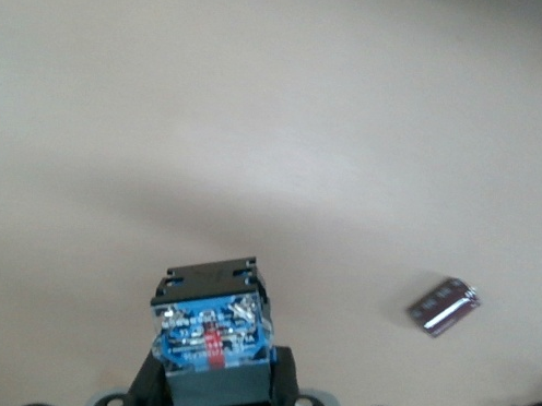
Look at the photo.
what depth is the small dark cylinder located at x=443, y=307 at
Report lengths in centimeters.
~36.3 centimeters

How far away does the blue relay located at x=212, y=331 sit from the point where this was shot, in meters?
~0.149 meters

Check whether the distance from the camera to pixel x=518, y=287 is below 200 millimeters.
no

